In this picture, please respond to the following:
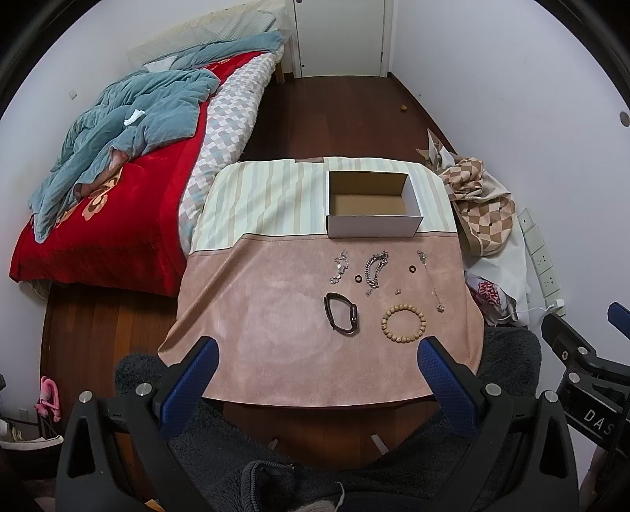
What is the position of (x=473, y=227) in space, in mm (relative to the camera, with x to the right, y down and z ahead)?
(577, -149, 747)

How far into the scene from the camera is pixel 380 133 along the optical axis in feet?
4.36

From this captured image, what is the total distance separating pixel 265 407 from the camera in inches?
13.95

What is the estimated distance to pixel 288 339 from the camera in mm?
394

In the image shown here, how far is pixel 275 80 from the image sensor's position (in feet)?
5.89

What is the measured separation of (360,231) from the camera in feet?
1.50

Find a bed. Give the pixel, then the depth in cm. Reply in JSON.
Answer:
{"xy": [118, 189], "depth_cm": 52.9}

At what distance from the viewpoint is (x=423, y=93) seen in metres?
1.31

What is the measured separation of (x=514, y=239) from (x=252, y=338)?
0.97m

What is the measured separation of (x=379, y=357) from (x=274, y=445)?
55.2cm

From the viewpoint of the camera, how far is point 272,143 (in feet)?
4.30

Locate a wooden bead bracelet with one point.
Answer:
(403,322)

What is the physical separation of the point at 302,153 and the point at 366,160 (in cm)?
79.6

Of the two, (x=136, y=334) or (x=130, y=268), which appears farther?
(x=136, y=334)

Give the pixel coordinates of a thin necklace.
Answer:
[430, 277]

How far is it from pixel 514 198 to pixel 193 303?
3.808ft

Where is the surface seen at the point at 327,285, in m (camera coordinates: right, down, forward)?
(0.018, 0.033, 0.434)

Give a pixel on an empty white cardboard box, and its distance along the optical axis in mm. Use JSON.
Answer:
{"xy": [373, 204], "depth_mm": 506}

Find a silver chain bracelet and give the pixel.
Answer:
[376,266]

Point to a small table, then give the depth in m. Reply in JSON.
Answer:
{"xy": [267, 315], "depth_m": 0.413}

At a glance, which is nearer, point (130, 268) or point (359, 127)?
point (130, 268)

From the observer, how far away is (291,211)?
503 mm

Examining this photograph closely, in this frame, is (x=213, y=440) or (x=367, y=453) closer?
(x=213, y=440)
